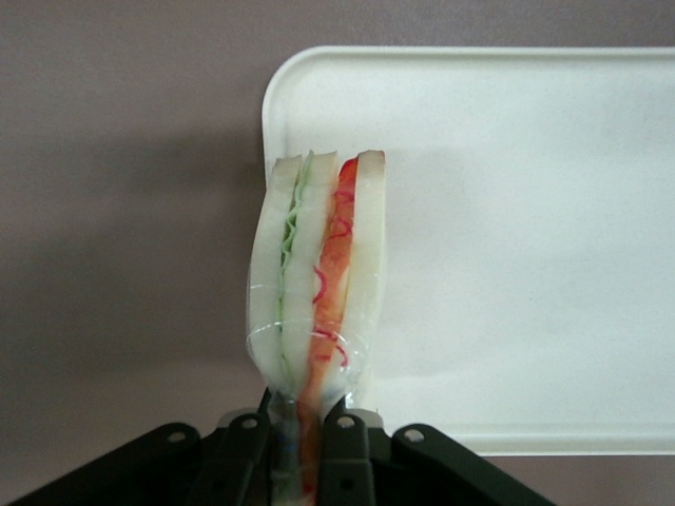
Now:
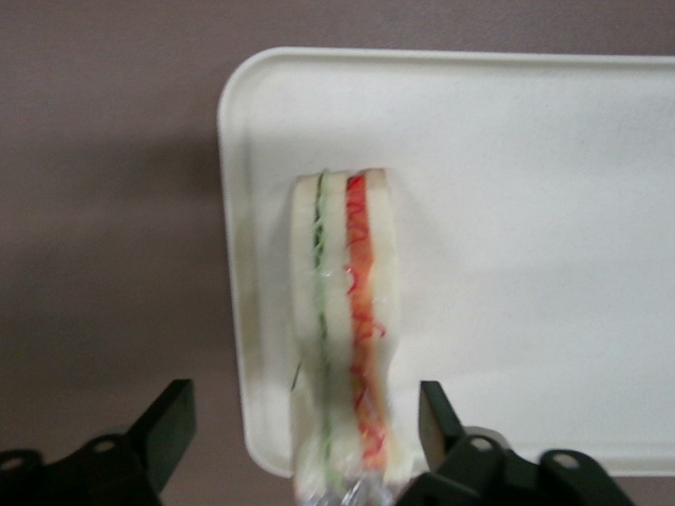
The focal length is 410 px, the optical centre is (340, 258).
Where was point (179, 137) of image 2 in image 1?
[223, 133]
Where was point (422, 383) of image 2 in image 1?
on the gripper
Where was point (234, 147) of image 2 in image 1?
[275, 141]
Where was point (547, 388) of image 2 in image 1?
[572, 371]
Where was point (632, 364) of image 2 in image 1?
[655, 347]
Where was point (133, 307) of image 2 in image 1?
[176, 295]
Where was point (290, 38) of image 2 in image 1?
[329, 37]
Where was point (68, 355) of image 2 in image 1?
[114, 342]
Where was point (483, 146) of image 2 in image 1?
[512, 137]
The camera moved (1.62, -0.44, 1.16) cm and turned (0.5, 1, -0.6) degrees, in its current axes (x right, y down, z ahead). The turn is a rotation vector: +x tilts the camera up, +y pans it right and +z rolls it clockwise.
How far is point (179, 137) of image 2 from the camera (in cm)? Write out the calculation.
Same point in image 1: (223, 133)
Lens distortion: small
With the camera's turn undone = (223, 133) rotated by (-0.5, -1, 0.6) degrees = (217, 135)
Parallax in x = 217 - 179 = 38 px
Pixels from centre = 217 - 340 = -123 px
Depth = (focal length · move right - pixels from centre · move ahead) / parallax = (410 · 1.62 - (-123) · 1.16) / 38 = (664.2 - (-142.68)) / 38 = 806.88 / 38 = 21.2 cm
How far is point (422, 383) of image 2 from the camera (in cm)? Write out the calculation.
Same point in image 1: it moves with the camera, so can't triangulate
Estimated depth ≈ 14.5 cm
